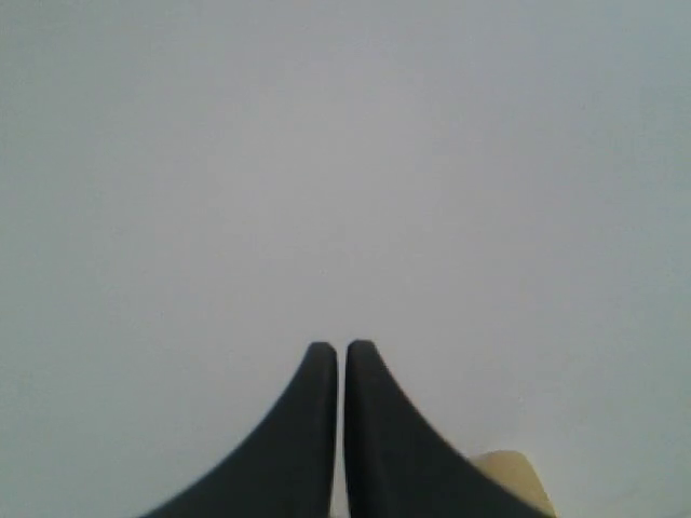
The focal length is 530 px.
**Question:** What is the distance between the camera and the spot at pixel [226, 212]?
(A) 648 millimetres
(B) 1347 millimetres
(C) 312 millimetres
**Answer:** (A)

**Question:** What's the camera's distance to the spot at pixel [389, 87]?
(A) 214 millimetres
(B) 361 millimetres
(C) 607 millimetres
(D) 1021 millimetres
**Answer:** (C)

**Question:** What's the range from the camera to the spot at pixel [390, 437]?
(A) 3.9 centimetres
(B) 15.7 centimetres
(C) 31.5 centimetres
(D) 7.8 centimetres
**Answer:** (D)

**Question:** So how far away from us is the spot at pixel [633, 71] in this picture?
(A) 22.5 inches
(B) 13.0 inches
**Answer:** (A)

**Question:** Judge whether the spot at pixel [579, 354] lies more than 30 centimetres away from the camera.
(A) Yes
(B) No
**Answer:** (A)

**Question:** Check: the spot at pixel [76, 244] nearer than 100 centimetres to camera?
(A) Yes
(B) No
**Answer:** (A)

